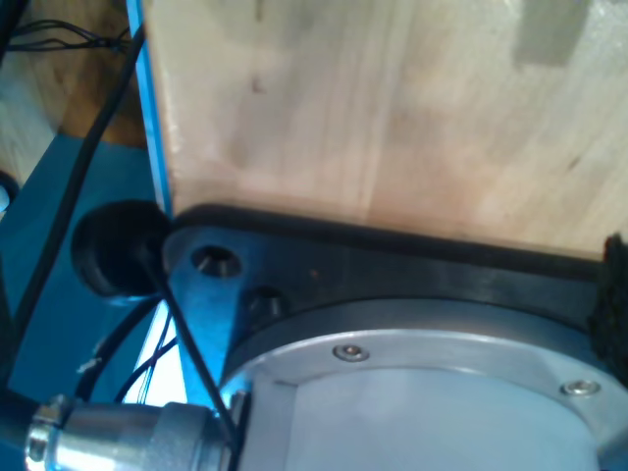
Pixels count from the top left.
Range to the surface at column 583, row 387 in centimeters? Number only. 14.2
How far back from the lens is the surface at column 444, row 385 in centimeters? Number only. 13.4
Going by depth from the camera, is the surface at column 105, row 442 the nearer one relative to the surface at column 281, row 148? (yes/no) no
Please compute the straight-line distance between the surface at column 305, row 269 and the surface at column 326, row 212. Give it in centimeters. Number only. 1.4
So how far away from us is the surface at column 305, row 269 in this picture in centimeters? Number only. 12.9
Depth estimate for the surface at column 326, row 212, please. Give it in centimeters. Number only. 12.3
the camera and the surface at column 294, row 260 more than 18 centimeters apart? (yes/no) no
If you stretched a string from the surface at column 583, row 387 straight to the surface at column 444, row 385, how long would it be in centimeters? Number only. 3.5
